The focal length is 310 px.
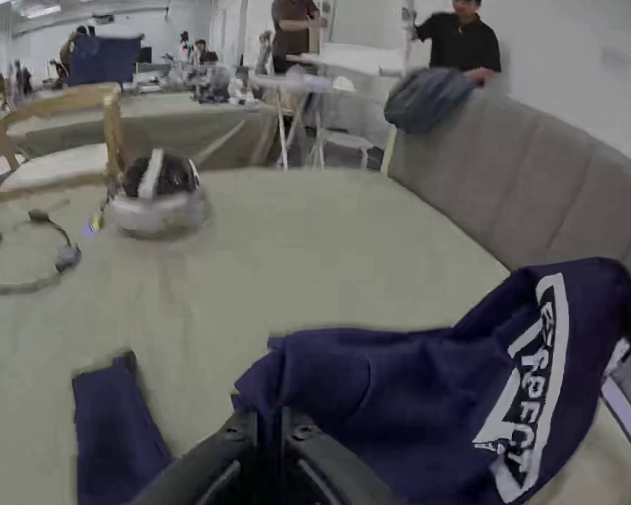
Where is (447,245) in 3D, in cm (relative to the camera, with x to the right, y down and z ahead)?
(32.4, -2.2, 72.0)

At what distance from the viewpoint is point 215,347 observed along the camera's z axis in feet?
1.18

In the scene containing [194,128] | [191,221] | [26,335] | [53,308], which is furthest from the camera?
[194,128]

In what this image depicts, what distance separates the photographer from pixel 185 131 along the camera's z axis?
1.67m

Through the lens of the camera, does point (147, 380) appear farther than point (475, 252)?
No

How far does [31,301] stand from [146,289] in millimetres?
203

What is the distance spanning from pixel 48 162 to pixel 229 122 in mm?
1109

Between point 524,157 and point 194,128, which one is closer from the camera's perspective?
point 524,157

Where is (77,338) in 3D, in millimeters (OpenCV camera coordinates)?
(-312, 108, 314)

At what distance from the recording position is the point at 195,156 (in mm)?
1782

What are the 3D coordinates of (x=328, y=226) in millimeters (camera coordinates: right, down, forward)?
(28, -56, 674)

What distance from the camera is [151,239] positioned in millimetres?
525

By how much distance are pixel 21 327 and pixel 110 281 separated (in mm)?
162

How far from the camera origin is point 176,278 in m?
0.45

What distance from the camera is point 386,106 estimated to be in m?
0.88

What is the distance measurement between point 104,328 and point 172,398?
15.0 centimetres

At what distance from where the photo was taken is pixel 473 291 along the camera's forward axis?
575mm

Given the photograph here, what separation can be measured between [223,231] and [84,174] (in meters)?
0.68

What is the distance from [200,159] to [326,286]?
1.63 m

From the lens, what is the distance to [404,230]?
2.420 ft

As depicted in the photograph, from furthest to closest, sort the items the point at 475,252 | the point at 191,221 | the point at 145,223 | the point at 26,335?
1. the point at 475,252
2. the point at 191,221
3. the point at 145,223
4. the point at 26,335

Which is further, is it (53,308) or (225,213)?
(225,213)

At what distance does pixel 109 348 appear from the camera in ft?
1.04
